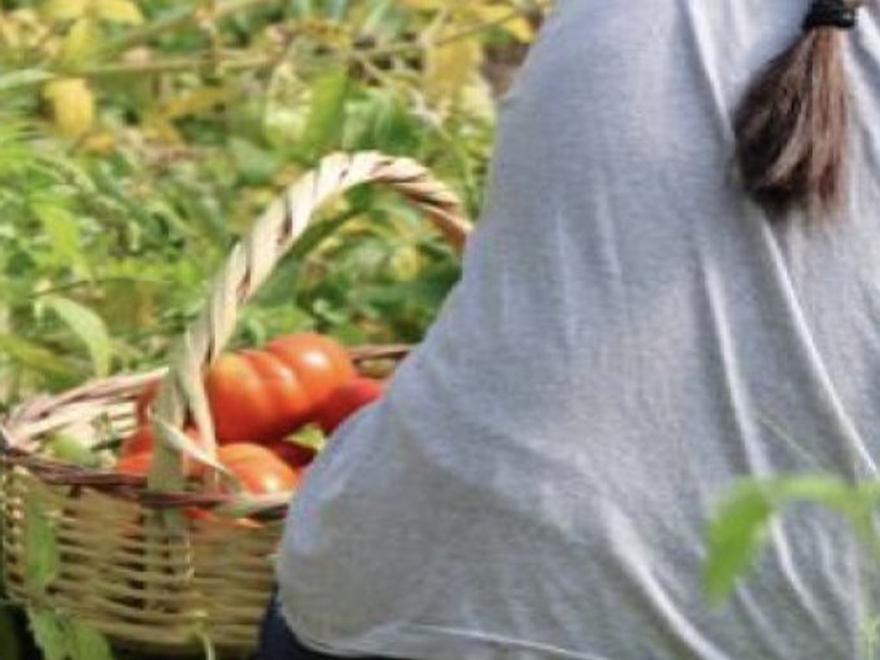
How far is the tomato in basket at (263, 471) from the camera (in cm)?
504.2
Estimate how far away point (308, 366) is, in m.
5.224
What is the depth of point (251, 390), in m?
5.167
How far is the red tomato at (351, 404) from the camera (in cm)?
524.6
